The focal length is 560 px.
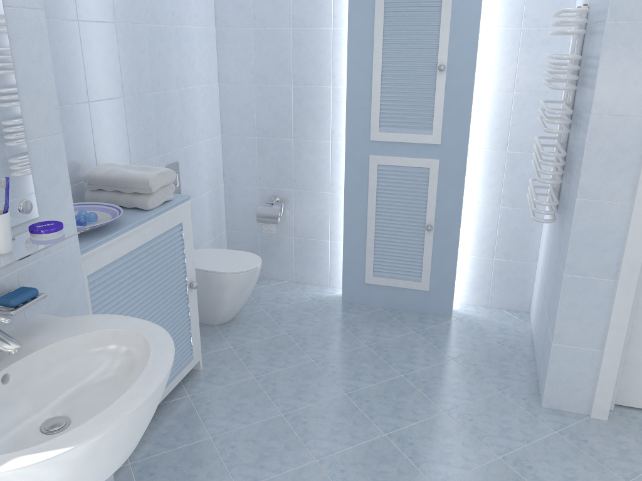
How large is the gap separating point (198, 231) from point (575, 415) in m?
2.34

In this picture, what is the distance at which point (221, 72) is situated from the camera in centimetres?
355

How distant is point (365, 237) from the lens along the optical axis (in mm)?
3421

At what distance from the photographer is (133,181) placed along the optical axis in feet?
7.43

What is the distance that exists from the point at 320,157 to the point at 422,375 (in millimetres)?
1507

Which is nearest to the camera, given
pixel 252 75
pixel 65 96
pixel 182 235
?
pixel 65 96

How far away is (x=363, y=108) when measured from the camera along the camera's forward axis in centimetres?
317

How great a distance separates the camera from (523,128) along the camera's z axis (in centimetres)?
315

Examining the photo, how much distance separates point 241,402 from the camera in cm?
260

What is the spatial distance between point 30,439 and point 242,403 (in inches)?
53.7

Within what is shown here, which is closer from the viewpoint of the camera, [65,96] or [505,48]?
[65,96]

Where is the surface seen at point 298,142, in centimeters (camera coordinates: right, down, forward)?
(-14, -63, 356)

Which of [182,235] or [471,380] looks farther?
[471,380]

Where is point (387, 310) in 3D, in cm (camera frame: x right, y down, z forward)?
(42, 44, 350)

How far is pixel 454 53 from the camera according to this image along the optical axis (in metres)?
2.94

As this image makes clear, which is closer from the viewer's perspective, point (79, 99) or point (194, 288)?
point (79, 99)

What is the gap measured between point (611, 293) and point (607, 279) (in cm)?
6

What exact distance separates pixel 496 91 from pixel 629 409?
1.77m

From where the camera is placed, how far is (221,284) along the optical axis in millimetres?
3118

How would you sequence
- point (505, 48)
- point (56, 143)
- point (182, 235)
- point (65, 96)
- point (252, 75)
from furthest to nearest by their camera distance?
point (252, 75)
point (505, 48)
point (182, 235)
point (65, 96)
point (56, 143)

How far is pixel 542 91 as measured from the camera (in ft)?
10.0

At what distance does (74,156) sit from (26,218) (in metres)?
0.96

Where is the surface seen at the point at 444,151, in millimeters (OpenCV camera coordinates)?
(691, -498, 3120)
